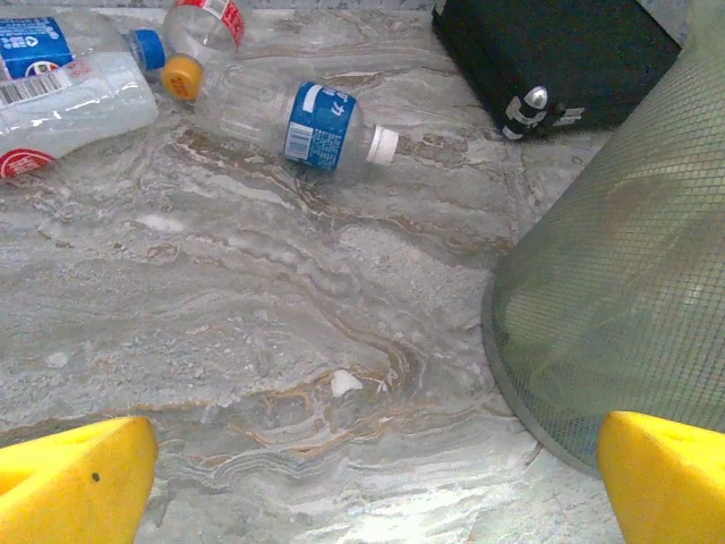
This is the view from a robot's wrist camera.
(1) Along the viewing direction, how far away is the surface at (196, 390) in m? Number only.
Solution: 0.282
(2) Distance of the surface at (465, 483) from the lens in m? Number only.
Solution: 0.298
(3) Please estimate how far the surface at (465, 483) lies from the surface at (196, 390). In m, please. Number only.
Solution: 0.188
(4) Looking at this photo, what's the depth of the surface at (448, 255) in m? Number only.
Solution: 0.386
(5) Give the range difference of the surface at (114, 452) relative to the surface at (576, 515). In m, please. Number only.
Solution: -0.227
